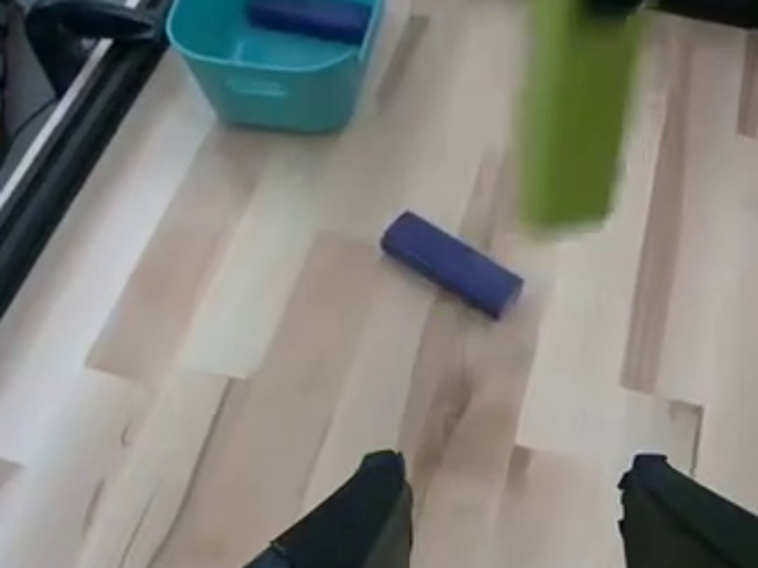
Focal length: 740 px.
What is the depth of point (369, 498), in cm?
8.8
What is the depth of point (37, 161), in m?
0.40
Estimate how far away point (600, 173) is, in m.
0.17
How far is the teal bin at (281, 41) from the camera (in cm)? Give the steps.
Actual span: about 12.3 cm
Edges: (168, 19), (371, 42)
Span in pixels = sqrt((371 - 168)^2 + (42 - 19)^2) = 204 px
Depth = focal length * actual span / span in pixels = 740 * 12.3 / 204 = 44.6 cm
